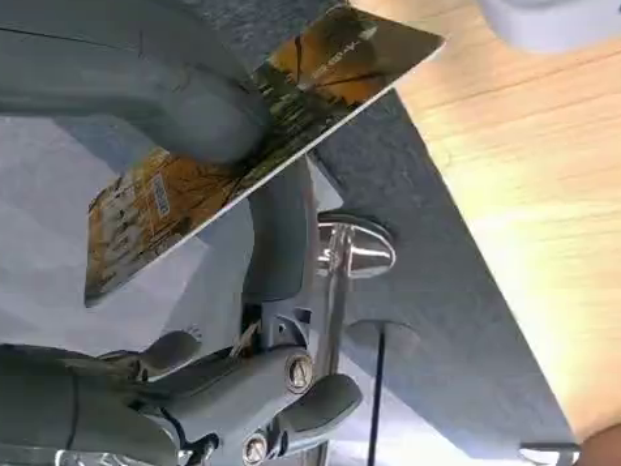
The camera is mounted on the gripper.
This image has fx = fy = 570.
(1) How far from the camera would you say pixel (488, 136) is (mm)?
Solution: Approx. 218 millimetres.
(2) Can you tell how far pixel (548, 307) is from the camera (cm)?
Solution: Approx. 31.9 centimetres.
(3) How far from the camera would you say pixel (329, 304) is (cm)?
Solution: Approx. 171.0 centimetres.
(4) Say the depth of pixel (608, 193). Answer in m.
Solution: Approx. 0.239 metres.
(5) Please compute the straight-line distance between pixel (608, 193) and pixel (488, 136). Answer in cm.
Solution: Approx. 6.0 centimetres.
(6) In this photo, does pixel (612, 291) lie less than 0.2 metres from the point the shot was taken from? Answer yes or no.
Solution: No.
